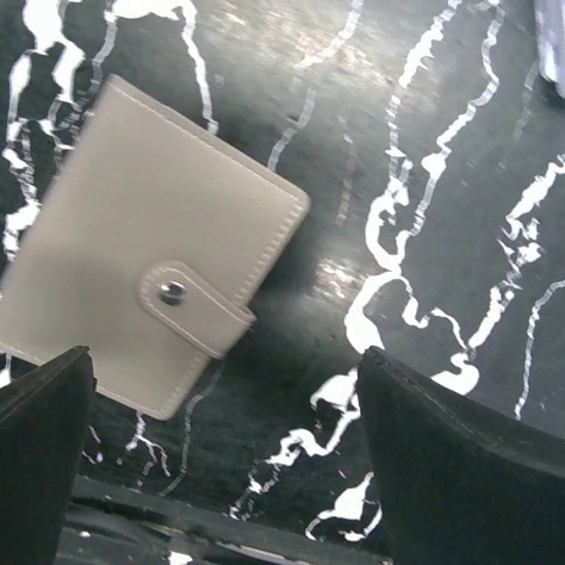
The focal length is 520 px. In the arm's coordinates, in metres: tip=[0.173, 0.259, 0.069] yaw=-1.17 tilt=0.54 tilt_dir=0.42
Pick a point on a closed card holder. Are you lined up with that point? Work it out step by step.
Closed card holder: pixel (142, 298)
Spot straight below the gripper: (225, 308)
Error right in the picture ≈ -0.029 m
Error up in the picture ≈ 0.004 m
Picture right, in the arm's axes = (cos(yaw), sin(yaw)) = (cos(-1.17), sin(-1.17)) = (0.390, -0.921)
Picture up, in the arm's axes = (-sin(yaw), cos(yaw)) = (0.921, 0.390)
Move = error right × picture right + error up × picture up = -0.029 × (0.390, -0.921) + 0.004 × (0.921, 0.390) = (-0.008, 0.028) m
New position = tip + move = (0.173, 0.259) + (-0.008, 0.028) = (0.165, 0.287) m
Length of the move = √((-0.008)² + 0.028²) = 0.029 m
Lined up (within 0.02 m)? 0.029 ≥ 0.02, so no
